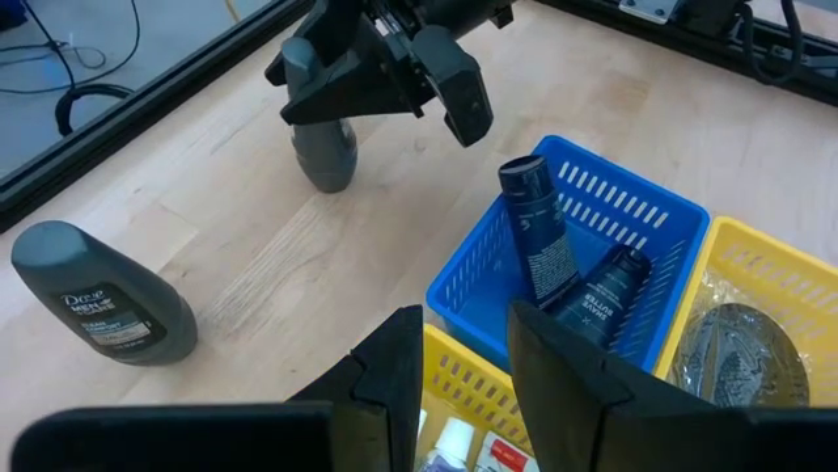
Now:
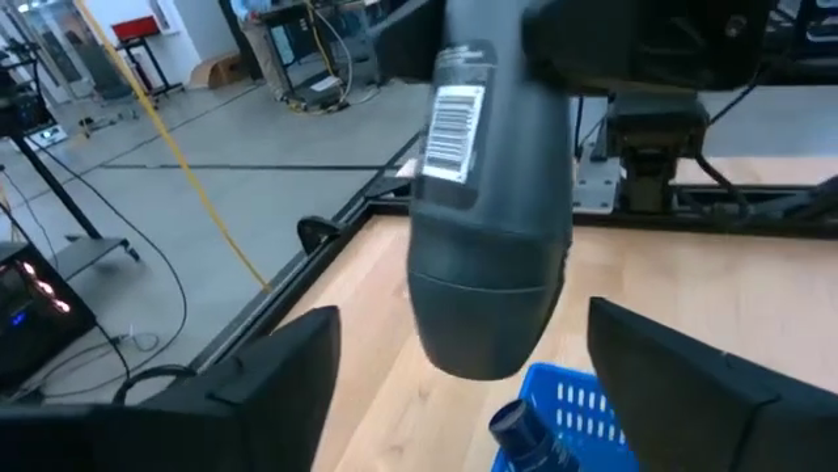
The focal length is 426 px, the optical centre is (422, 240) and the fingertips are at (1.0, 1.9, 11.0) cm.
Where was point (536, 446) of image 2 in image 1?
[538, 199]
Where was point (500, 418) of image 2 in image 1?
[512, 166]
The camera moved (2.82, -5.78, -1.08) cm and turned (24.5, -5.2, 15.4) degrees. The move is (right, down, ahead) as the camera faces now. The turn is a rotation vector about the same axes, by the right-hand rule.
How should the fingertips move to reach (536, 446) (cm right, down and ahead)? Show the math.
Same point in image 1: (538, 199)
Lens distortion: small
With the camera's turn undone = (538, 199) rotated by (-24.5, 5.2, -15.4) degrees = (595, 348)
Disparity in y = 348 − 446 = -98 px
Pixels from centre = 348 − 240 = 108 px
Depth = (focal length × move down − pixels from centre × move ahead) ÷ disparity = (426 × (-5.78) − 108 × (-1.08)) ÷ (-98) = (-2462.28 − (-116.64)) ÷ (-98) = -2345.64 ÷ (-98) = 23.9 cm
Right of the camera = (x − centre x) × depth ÷ focal length = (536 − 422) × 23.9 ÷ 426 = 6.4 cm
Down from the camera = (y − centre y) × depth ÷ focal length = (446 − 240) × 23.9 ÷ 426 = 11.6 cm
Offset = (right, down, depth) − fingertips = (6.4, 11.6, 23.9) − (1.0, 1.9, 11.0) = (5.4, 9.7, 12.9) cm
Would closing now pinch that exact spot? no
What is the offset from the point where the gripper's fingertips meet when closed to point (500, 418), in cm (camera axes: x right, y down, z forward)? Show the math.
Same point in image 1: (512, 166)
Lens distortion: small
With the camera's turn undone = (512, 166) rotated by (-24.5, 5.2, -15.4) degrees = (555, 322)
Disparity in y = 322 − 418 = -96 px
Pixels from centre = 322 − 240 = 82 px
Depth = (focal length × move down − pixels from centre × move ahead) ÷ disparity = (426 × (-5.78) − 82 × (-1.08)) ÷ (-96) = (-2462.28 − (-88.56)) ÷ (-96) = -2373.72 ÷ (-96) = 24.7 cm
Right of the camera = (x − centre x) × depth ÷ focal length = (500 − 422) × 24.7 ÷ 426 = 4.5 cm
Down from the camera = (y − centre y) × depth ÷ focal length = (418 − 240) × 24.7 ÷ 426 = 10.3 cm
Offset = (right, down, depth) − fingertips = (4.5, 10.3, 24.7) − (1.0, 1.9, 11.0) = (3.5, 8.4, 13.7) cm
Would closing now pinch that exact spot? no
